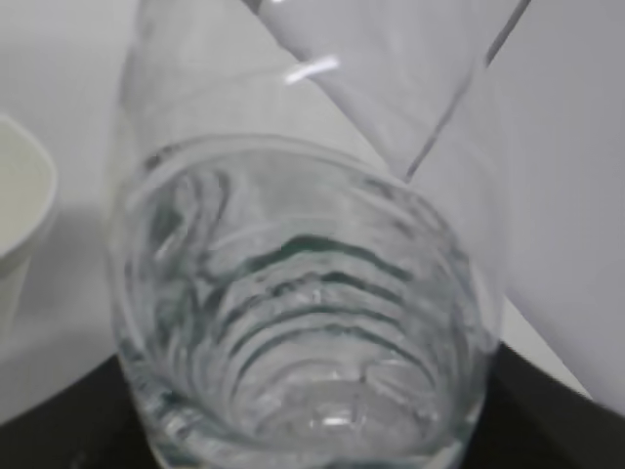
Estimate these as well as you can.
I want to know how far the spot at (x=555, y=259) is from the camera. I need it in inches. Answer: 15.0
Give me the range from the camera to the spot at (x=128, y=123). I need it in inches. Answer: 15.0
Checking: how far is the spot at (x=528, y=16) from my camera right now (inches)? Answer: 14.8
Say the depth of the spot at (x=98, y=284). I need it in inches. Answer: 10.6
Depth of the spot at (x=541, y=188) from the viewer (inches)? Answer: 15.1
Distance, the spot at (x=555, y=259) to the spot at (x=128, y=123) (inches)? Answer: 13.9
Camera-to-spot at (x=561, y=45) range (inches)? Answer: 14.1
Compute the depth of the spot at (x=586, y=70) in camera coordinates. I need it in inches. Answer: 13.6
